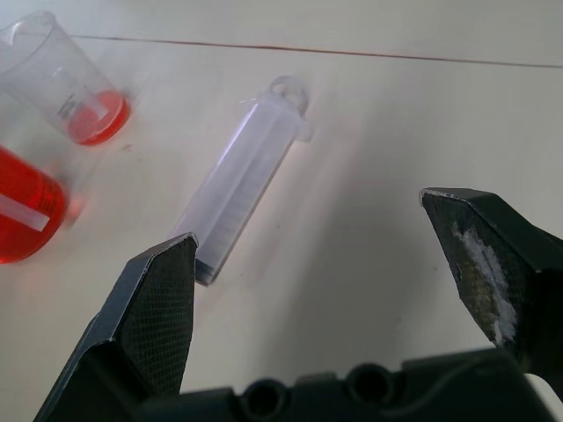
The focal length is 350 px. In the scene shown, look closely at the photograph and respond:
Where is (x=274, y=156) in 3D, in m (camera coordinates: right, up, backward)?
(-0.001, 0.036, -0.229)

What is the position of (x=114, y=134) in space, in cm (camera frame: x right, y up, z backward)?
(-13.8, 6.6, -29.5)

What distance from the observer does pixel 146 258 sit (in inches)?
3.03

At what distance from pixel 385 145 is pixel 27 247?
10.33 inches

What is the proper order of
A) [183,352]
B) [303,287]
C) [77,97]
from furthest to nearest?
[77,97]
[303,287]
[183,352]

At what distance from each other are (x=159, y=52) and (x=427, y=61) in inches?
9.49

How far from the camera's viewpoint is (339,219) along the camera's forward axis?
0.671ft

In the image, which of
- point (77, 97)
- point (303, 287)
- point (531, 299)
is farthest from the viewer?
point (77, 97)

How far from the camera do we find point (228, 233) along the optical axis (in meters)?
0.212

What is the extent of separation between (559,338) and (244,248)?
0.164 m

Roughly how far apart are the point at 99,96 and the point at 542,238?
320 millimetres

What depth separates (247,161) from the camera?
224mm

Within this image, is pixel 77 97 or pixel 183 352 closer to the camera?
pixel 183 352

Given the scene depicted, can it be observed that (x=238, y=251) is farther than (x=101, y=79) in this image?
No

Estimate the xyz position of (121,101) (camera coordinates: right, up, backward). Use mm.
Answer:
(-137, 97, -304)

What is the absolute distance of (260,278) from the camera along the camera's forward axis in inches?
7.75

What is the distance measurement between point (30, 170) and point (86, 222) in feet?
0.216

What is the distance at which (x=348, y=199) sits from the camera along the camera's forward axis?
20.9 cm

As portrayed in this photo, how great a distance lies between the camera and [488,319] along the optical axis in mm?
72

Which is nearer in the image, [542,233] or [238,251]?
[542,233]

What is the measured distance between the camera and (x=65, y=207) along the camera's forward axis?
271mm

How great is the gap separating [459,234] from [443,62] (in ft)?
0.704

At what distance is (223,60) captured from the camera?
304 mm
